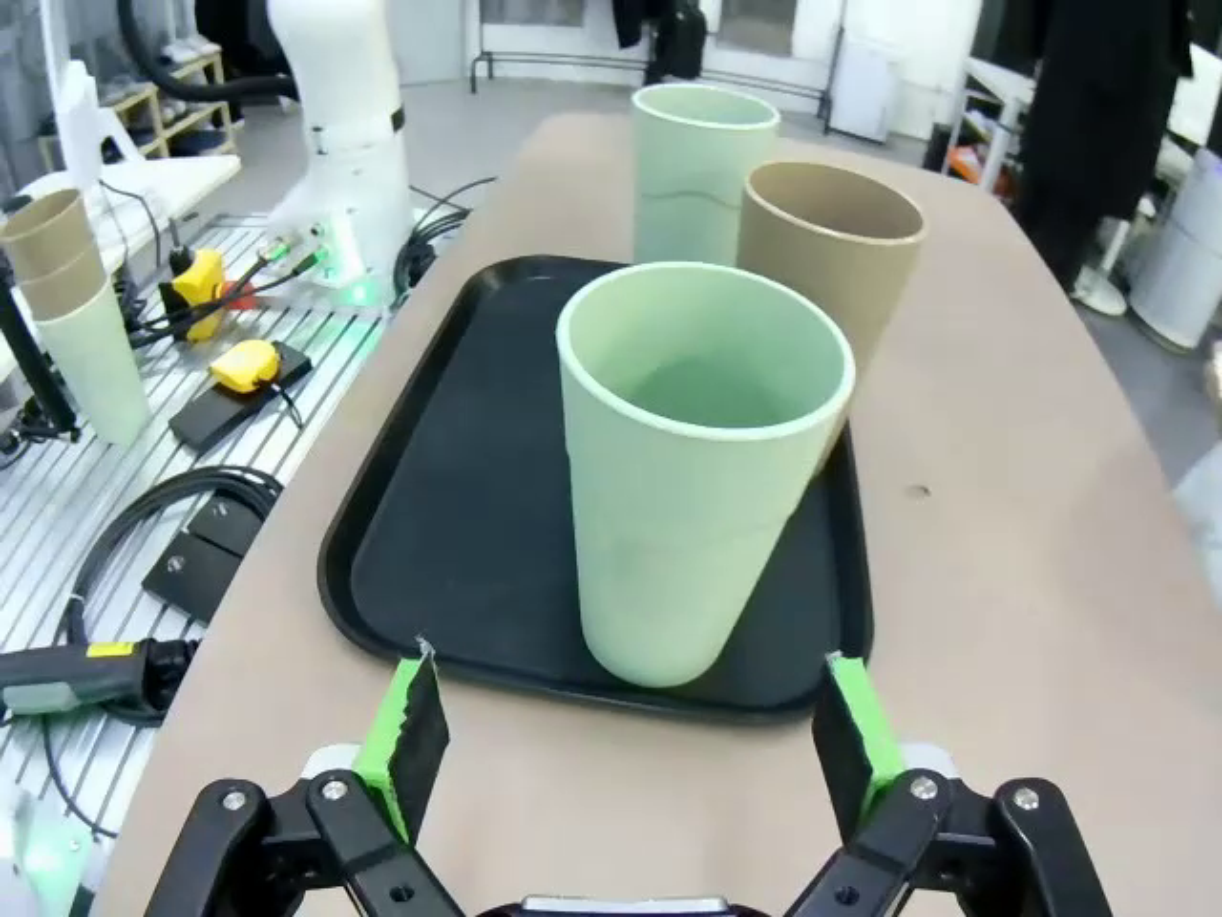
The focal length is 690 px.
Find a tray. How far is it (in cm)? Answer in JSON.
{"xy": [447, 549], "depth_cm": 32.6}
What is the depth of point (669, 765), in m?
0.265
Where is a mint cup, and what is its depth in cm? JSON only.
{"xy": [707, 377], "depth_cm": 25.0}
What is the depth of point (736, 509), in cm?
19.0
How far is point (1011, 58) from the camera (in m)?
2.901
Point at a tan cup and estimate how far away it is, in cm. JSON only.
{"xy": [850, 239], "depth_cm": 24.9}
